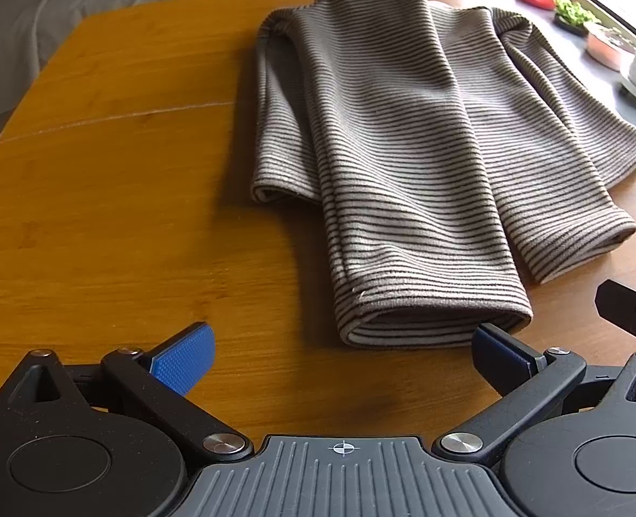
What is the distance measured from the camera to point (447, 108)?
0.232 metres

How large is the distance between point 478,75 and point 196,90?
0.232 m

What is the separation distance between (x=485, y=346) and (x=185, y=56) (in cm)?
34.2

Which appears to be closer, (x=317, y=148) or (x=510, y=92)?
(x=317, y=148)

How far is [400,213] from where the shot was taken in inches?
7.74

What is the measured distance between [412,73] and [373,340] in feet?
0.641

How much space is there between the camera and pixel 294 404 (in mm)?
164

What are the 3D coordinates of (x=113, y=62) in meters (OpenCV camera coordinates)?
(-0.203, -0.185, 0.323)

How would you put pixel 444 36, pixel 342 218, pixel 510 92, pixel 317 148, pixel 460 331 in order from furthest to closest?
pixel 444 36 → pixel 510 92 → pixel 317 148 → pixel 342 218 → pixel 460 331

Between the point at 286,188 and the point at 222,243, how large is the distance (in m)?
0.045

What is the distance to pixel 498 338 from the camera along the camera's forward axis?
0.120 meters

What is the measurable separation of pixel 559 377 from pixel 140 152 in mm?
265

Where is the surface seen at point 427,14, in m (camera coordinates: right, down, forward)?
(0.084, -0.188, 0.264)

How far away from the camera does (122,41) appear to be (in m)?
0.349

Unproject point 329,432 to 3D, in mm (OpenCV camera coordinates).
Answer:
(4, 72, 157)

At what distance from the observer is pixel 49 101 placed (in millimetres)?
290

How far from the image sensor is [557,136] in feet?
0.793

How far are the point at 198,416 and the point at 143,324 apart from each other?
4.86 inches

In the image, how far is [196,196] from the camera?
229 mm

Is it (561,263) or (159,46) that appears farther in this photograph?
(159,46)

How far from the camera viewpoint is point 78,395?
73 millimetres

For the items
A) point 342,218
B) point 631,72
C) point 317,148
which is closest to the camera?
point 342,218
